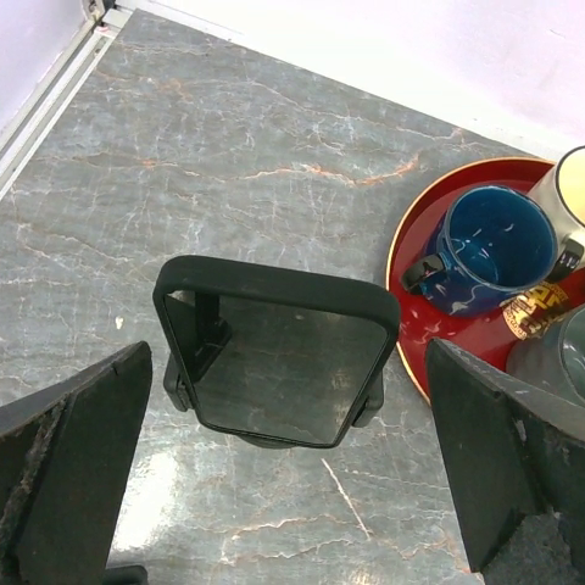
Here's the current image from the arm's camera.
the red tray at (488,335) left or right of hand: Right.
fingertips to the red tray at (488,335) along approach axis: 161 millimetres.
